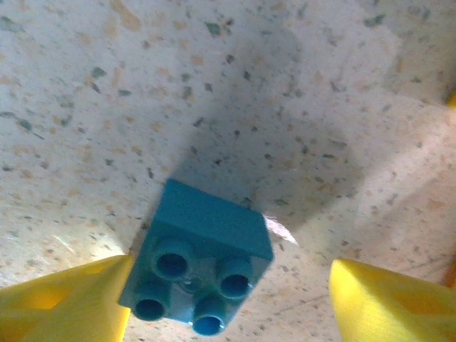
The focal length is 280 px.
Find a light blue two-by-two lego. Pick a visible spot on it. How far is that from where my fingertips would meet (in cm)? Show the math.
Where the fingertips would meet: at (231, 272), depth ≈ 9.3 cm
Light blue two-by-two lego: at (199, 260), depth ≈ 7.0 cm
Ahead = object depth - fingertip depth = 7.0 - 9.3 = -2.3 cm
Right of the fingertips ≈ -0.8 cm
Down from the fingertips ≈ -1.2 cm
Distance = sqrt(ahead^2 + right^2 + down^2) = sqrt((-2.3)^2 + (-0.8)^2 + (-1.2)^2) = 2.7 cm
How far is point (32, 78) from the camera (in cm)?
6.6
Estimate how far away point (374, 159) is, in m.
0.079
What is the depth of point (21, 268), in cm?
9.2
